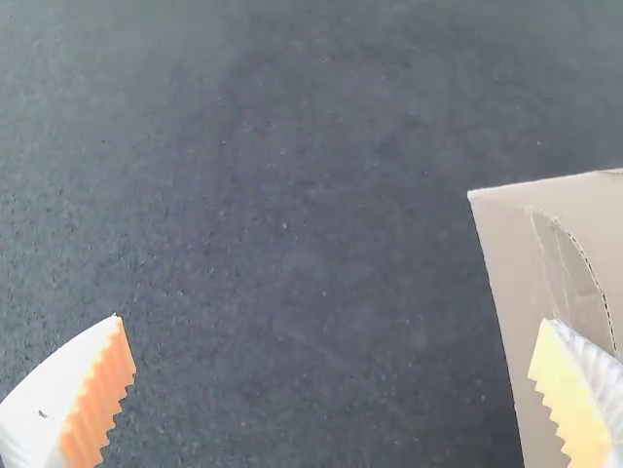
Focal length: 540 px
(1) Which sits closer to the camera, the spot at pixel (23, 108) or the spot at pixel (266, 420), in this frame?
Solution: spot at pixel (266, 420)
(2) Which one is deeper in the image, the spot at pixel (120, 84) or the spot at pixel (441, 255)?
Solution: spot at pixel (120, 84)
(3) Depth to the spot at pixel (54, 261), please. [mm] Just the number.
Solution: 298
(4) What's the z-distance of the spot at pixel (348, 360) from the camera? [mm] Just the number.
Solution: 284
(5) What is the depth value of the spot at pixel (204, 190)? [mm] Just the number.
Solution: 329
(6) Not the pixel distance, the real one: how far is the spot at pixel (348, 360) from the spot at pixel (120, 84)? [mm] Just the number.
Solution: 271
